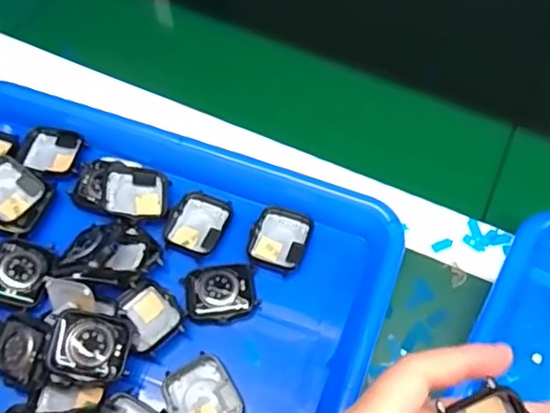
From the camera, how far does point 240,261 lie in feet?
1.300

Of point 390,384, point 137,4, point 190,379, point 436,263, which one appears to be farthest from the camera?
point 137,4

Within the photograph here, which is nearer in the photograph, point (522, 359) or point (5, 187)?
point (522, 359)

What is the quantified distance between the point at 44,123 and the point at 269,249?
0.198 metres

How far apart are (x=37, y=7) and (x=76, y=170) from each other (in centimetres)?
49.4

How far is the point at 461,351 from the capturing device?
0.246 metres

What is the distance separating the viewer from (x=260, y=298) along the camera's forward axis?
0.383m

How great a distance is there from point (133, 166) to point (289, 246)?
125 mm

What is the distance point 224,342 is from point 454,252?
0.165 metres

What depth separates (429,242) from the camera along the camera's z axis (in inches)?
16.11

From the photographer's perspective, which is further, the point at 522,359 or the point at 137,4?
the point at 137,4

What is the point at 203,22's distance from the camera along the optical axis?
0.949m

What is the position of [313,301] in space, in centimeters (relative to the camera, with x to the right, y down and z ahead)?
(2.5, 6.1, 38.5)

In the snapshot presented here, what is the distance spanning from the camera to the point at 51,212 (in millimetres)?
414

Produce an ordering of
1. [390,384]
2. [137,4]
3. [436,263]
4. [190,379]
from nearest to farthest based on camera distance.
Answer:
[390,384] → [190,379] → [436,263] → [137,4]

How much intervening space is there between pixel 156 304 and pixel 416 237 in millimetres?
179

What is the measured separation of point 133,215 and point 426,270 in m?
0.199

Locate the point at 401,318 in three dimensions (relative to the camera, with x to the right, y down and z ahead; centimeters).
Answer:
(8.2, 7.2, 38.6)

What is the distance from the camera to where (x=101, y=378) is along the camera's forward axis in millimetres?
340

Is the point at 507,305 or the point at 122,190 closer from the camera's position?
the point at 507,305

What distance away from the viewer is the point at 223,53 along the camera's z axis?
0.983 m

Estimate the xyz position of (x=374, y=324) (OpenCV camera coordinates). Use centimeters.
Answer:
(5.9, 7.0, 35.5)

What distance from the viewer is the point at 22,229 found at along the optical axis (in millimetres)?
404
